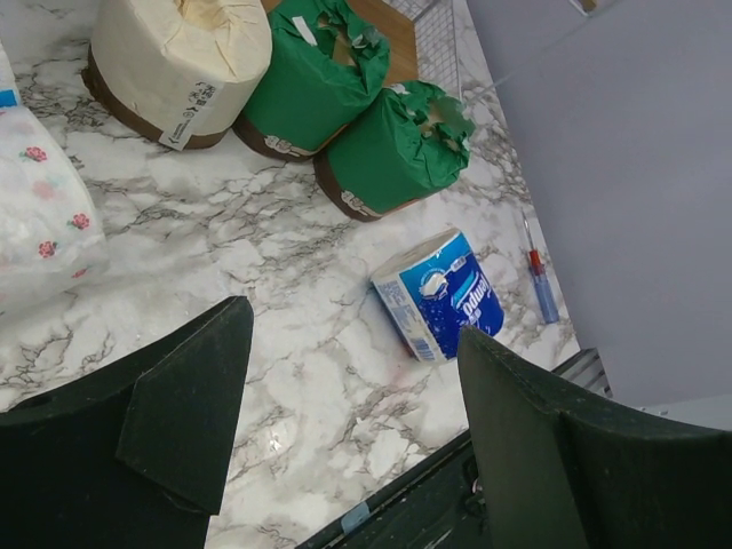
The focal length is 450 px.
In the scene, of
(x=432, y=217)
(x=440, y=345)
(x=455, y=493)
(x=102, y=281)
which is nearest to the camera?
(x=102, y=281)

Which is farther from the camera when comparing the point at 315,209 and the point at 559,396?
the point at 315,209

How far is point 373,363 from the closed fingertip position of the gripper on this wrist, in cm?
34.2

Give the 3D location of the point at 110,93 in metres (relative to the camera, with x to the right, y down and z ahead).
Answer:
(-0.204, -0.147, 0.350)

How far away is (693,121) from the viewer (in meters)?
0.618

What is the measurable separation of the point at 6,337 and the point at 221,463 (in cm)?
26.9

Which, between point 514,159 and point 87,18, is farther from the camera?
point 514,159

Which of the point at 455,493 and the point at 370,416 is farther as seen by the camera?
the point at 455,493

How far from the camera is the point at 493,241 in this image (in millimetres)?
682

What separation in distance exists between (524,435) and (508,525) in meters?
0.024

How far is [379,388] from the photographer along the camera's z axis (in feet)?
1.574

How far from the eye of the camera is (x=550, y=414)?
7.4cm

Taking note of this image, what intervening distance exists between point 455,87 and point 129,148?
52.4cm

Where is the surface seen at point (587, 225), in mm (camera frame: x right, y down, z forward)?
(369, -92, 754)

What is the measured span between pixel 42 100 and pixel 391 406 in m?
0.415

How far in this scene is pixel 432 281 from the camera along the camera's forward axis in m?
0.434

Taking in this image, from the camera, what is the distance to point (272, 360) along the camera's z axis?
41.0 centimetres

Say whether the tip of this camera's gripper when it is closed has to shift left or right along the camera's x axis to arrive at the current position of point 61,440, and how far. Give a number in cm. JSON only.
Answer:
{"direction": "left", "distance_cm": 3.4}

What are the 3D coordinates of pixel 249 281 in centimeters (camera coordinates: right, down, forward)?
(-11.0, 0.2, 41.4)

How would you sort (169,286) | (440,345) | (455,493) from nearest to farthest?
1. (169,286)
2. (440,345)
3. (455,493)

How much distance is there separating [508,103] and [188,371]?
2.747 feet

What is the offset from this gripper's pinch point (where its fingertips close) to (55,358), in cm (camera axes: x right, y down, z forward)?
(-21.1, 3.6, 15.8)

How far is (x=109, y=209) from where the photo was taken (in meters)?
0.352

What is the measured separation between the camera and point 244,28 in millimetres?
331

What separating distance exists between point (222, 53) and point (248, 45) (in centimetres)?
2.5

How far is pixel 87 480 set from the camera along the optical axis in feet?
0.205

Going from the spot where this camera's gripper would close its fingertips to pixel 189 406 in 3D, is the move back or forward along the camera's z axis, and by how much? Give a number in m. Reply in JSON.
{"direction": "back", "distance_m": 0.053}
